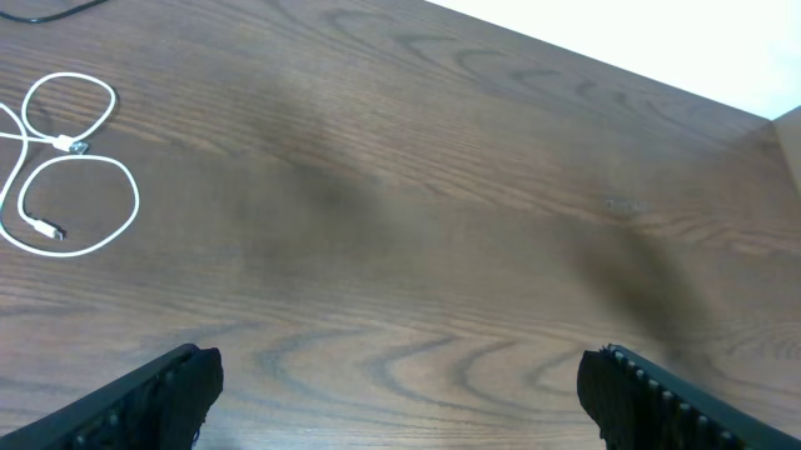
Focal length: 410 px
**Question:** Do I correct left or right to get aligned with the small plug at pixel [43, 226]?
**Answer:** left

**Question:** Tell me whether the jaws would still fall short of the small plug at pixel [43, 226] once pushed 10 cm along their axis.
**Answer:** yes

